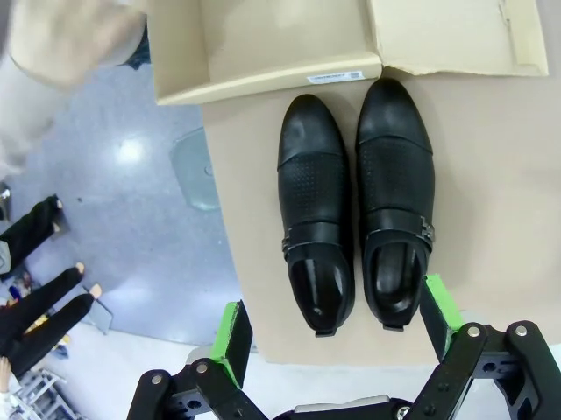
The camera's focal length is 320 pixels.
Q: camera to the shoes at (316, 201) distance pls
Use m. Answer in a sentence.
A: It's about 0.33 meters away.
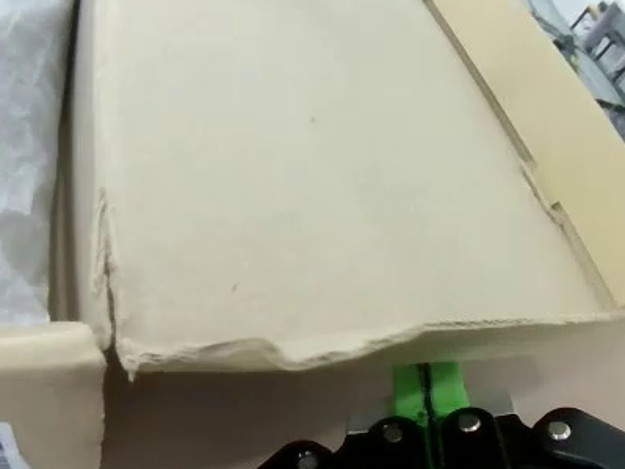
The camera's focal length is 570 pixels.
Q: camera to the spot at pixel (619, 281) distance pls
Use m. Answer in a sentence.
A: It's about 0.23 meters away.
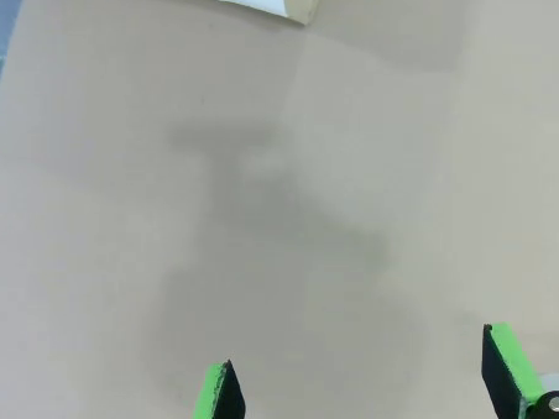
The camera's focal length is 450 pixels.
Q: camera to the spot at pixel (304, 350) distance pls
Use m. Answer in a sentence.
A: It's about 0.34 meters away.
